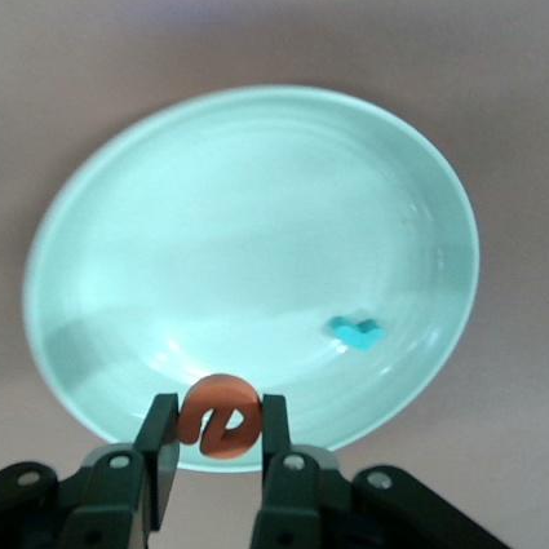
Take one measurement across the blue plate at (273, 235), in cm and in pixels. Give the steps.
Physical span ≈ 19.0 cm
Opposite edges: (28, 257), (476, 273)
Apparent span = √((476 − 28)² + (273 − 257)²) = 448 px
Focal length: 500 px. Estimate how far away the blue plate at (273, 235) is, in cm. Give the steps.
Distance = focal length × physical span ÷ apparent span = 500 × 19.0 ÷ 448 = 21.2 cm
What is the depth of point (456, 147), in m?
0.226
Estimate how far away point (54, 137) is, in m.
0.195
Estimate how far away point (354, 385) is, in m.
0.271
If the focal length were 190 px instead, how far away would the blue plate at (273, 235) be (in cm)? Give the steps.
Distance = focal length × physical span ÷ apparent span = 190 × 19.0 ÷ 448 = 8.1 cm
